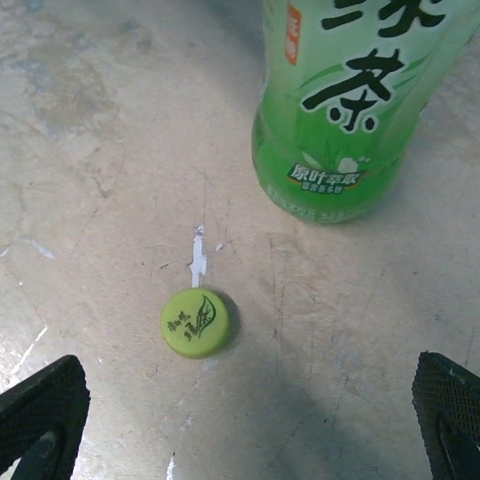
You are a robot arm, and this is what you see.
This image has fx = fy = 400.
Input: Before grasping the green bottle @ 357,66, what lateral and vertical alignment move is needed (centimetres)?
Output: right 3.0cm, up 6.5cm
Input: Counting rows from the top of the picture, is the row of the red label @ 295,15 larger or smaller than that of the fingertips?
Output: smaller
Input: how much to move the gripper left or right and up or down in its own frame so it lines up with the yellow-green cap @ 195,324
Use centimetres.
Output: left 2.3cm, down 3.7cm
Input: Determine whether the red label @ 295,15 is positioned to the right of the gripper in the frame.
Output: yep
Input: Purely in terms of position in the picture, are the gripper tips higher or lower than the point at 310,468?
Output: higher
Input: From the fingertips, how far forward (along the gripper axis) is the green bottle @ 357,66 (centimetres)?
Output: 5.3cm
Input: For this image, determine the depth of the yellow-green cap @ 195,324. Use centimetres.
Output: 16.9cm
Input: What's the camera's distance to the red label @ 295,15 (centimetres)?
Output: 10.9cm
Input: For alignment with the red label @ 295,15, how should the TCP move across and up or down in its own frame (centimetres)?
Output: right 1.2cm, up 7.8cm
